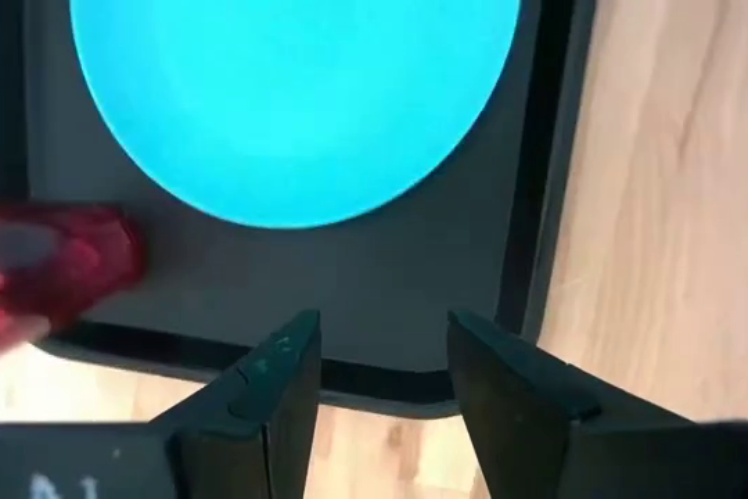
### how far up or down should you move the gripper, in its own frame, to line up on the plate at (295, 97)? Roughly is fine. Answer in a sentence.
Go 5 cm up.

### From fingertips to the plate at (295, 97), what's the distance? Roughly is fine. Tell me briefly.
Something like 18 cm.

